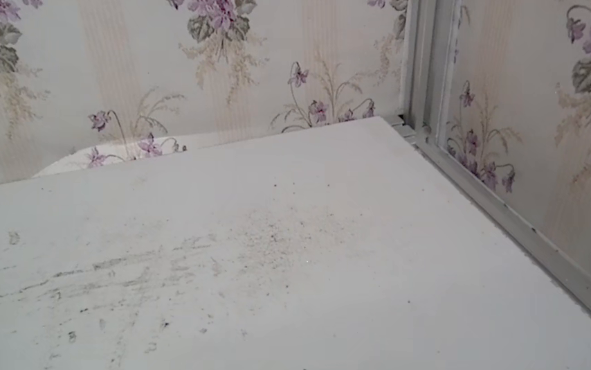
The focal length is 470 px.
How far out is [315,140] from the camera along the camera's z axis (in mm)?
467

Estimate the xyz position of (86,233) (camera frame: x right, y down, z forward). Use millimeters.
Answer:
(-162, 35, 353)

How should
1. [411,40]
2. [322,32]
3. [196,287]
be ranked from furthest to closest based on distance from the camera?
[411,40] > [322,32] > [196,287]

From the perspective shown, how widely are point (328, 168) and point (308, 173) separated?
0.065ft

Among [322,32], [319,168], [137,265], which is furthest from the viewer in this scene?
[322,32]

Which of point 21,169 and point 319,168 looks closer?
point 319,168

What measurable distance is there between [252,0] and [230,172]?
0.564 ft

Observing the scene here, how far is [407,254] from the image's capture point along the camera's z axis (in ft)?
1.040

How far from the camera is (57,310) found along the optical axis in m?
0.286

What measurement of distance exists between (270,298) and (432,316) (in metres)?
0.096

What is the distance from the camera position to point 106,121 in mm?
486

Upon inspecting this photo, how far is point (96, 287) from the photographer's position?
0.991ft

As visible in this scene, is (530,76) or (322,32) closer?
(530,76)

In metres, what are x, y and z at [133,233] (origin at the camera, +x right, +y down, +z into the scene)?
(-0.124, 0.036, 0.350)

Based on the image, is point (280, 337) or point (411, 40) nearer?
point (280, 337)

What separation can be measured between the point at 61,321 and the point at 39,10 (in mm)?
289

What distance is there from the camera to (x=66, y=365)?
250 mm

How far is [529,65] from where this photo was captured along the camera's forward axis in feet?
1.385

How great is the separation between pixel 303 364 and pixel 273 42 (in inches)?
13.53

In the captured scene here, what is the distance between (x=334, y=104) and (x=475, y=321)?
33.0cm

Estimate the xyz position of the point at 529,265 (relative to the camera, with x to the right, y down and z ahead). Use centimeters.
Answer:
(14.8, 4.8, 29.9)

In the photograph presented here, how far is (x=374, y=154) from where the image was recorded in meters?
0.438

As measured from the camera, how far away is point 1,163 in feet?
1.543
